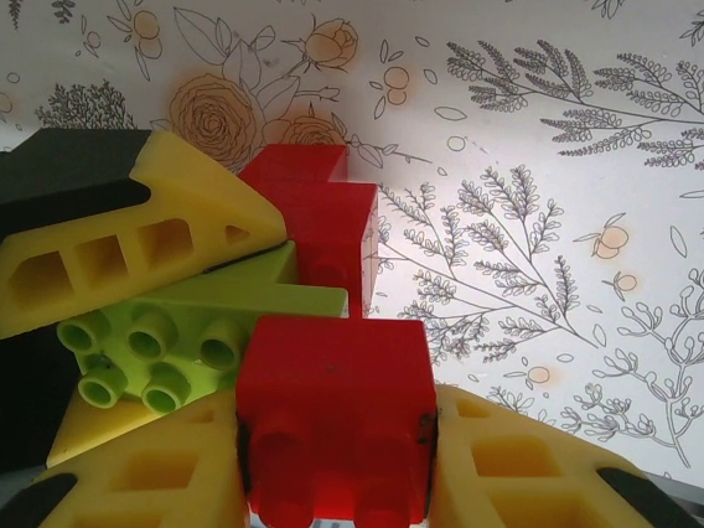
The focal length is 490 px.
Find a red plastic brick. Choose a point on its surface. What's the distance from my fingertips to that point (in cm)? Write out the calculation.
Where the fingertips would meet: at (334, 414), depth ≈ 9.3 cm
Red plastic brick: at (337, 409), depth ≈ 7.6 cm
Forward = object depth − fingertip depth = 7.6 − 9.3 = -1.7 cm
Right of the fingertips ≈ 0.0 cm
Down from the fingertips ≈ -0.7 cm
Straight-line distance = √(forward² + right² + down²) = √((-1.7)² + 0.0² + (-0.7)²) = 1.8 cm
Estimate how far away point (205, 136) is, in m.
0.198
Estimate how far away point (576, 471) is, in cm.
6.3
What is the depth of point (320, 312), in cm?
9.3
